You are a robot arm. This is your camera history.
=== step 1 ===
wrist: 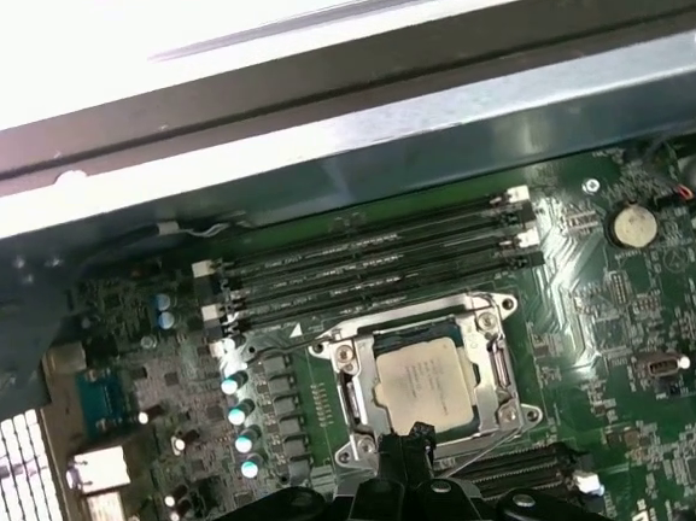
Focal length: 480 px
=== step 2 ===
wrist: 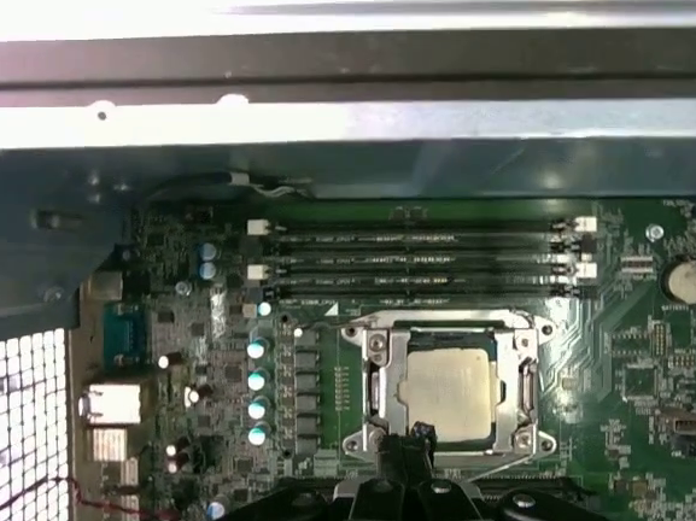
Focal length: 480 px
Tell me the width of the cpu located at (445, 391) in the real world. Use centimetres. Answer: Roughly 4.2 cm.
